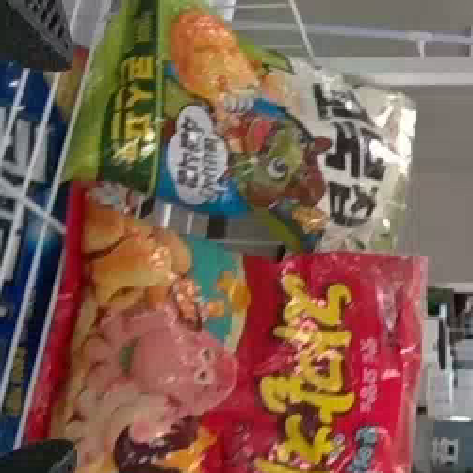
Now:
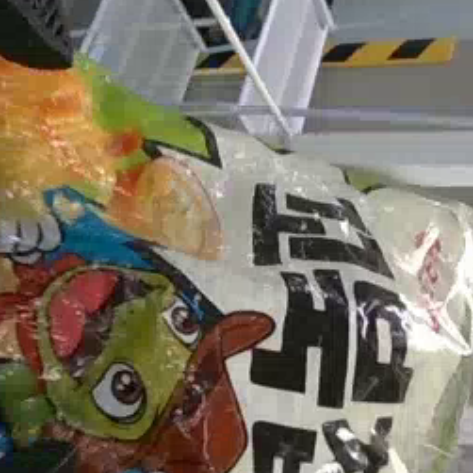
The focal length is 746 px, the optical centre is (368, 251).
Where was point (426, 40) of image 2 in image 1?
out of view
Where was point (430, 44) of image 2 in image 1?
out of view
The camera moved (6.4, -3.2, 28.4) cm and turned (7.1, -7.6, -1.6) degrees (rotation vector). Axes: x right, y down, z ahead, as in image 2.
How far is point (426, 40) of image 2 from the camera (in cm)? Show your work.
In image 1: out of view, so can't triangulate
Estimated depth ≈ 189.6 cm
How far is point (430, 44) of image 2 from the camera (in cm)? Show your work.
In image 1: out of view, so can't triangulate
Estimated depth ≈ 188.6 cm
